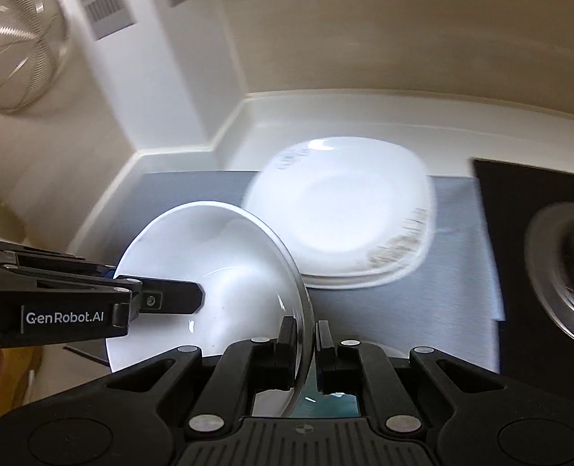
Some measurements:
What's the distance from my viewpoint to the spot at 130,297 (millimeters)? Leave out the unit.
117
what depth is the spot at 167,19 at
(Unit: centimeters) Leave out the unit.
31.4
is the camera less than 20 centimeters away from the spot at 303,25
no
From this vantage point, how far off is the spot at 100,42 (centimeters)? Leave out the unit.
32.8
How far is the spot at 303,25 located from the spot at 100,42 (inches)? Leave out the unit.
10.8
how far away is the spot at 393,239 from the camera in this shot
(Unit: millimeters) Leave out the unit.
312
